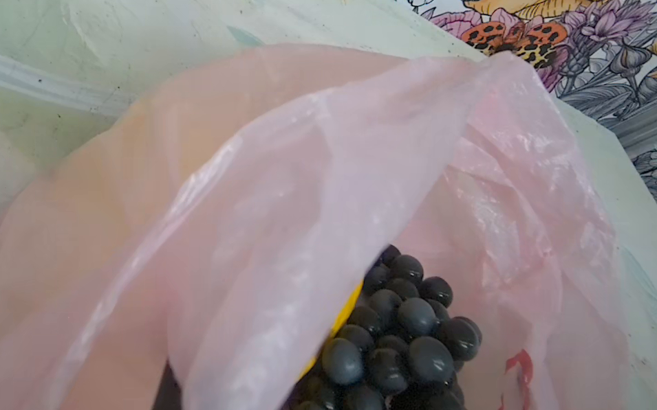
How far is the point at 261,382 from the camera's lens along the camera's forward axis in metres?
0.084

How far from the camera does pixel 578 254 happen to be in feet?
1.115

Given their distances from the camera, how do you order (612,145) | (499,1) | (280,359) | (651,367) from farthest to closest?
(612,145) → (499,1) → (651,367) → (280,359)

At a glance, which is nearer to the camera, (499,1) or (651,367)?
(651,367)

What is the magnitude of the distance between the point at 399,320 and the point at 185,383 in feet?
0.651

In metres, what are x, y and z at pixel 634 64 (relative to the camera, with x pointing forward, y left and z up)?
(0.801, -0.425, 0.200)

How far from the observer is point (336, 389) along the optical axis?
9.34 inches

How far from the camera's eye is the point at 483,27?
0.687 metres

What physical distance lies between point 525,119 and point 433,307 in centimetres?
11.4

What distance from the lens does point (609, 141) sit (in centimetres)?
85.3

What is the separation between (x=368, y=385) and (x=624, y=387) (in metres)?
0.155

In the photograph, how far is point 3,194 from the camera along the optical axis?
183 mm

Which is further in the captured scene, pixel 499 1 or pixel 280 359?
pixel 499 1

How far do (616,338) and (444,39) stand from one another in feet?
1.295

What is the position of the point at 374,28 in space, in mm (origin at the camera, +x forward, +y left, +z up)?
(511, -47, 179)

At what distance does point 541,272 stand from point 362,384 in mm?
155

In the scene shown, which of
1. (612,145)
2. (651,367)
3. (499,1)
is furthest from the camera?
(612,145)

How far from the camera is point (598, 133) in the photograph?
0.837 meters

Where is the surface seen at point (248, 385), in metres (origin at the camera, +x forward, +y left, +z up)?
(0.083, 0.014, -0.028)

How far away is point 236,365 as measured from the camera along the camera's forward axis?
86mm

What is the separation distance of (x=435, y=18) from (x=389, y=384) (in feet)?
1.753

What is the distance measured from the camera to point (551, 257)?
0.342 m

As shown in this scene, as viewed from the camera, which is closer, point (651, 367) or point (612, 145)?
point (651, 367)
